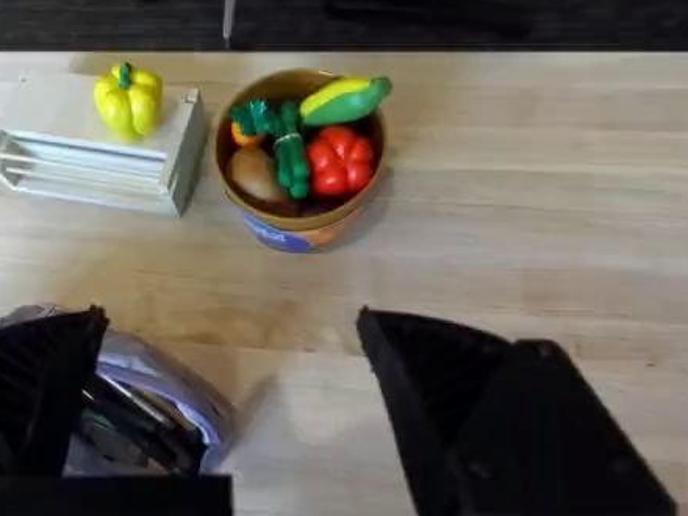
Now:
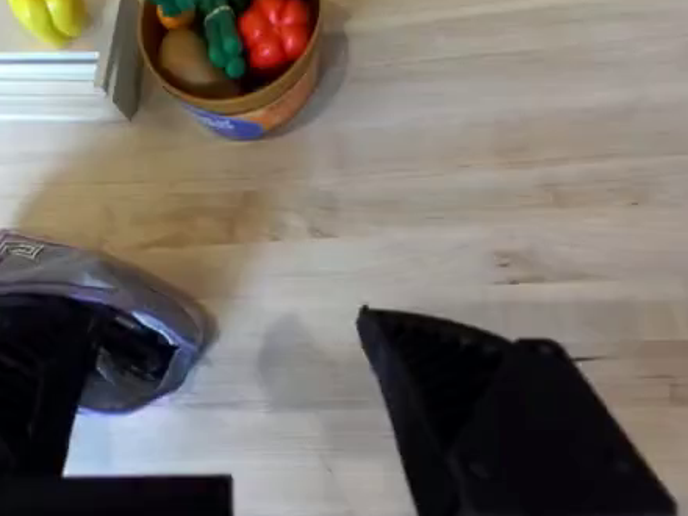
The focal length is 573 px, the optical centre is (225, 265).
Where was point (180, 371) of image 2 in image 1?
[209, 468]
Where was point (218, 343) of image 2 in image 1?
[245, 446]
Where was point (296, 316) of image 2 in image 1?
[323, 429]
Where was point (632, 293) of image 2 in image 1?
[648, 450]
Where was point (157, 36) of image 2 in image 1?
[229, 150]
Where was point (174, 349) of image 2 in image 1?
[205, 449]
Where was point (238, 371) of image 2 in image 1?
[260, 478]
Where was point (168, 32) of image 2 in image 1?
[240, 148]
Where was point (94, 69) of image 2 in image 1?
[161, 168]
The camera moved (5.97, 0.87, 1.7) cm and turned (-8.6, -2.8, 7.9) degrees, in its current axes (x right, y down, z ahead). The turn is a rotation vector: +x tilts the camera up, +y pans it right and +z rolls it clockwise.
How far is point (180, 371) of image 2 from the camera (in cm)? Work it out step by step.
Match in image 1: (209, 468)
Lens distortion: small
With the camera's turn undone = (209, 468) rotated by (8.6, 2.8, -7.9) degrees = (258, 374)
Parallax in x = 258 - 180 = 78 px
Pixels from centre = 258 - 225 = 33 px
Depth = (focal length * move right - pixels from centre * move ahead) / parallax = (573 * 5.97 - 33 * 1.7) / 78 = (3420.81 - 56.1) / 78 = 3364.71 / 78 = 43.1 cm
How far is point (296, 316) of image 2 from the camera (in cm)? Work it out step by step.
Match in image 1: (323, 429)
Lens distortion: small
With the camera's turn undone = (323, 429) rotated by (8.6, 2.8, -7.9) degrees = (364, 324)
Parallax in x = 364 - 296 = 68 px
Pixels from centre = 364 - 225 = 139 px
Depth = (focal length * move right - pixels from centre * move ahead) / parallax = (573 * 5.97 - 139 * 1.7) / 68 = (3420.81 - 236.3) / 68 = 3184.51 / 68 = 46.8 cm
